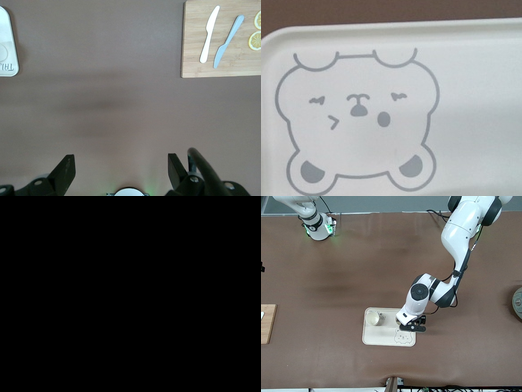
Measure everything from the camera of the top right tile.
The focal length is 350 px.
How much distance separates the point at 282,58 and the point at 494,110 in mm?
140

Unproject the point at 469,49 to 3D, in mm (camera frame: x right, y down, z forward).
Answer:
(49, -31, 238)

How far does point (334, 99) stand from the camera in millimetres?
217

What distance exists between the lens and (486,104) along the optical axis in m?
0.24

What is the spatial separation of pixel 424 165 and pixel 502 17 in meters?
0.11

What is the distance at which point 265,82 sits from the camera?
0.21 m

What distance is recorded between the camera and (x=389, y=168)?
219 mm

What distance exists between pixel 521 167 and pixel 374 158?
0.311ft

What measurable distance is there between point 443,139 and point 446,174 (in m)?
0.02

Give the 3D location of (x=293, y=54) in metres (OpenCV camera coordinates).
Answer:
(-0.062, -0.027, 0.215)

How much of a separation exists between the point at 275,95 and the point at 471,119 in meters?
0.13

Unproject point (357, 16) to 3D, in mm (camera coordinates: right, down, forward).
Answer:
(-23, -53, 229)

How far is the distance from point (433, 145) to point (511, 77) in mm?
68

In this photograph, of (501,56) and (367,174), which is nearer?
(367,174)

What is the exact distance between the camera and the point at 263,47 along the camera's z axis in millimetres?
204

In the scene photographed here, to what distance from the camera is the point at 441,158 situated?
0.23 metres

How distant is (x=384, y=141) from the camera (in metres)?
0.22

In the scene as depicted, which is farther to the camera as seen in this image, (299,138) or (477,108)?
(477,108)

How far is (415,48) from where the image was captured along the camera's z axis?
0.23m

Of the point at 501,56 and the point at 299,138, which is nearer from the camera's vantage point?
the point at 299,138

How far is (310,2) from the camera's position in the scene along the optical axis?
22.5 cm
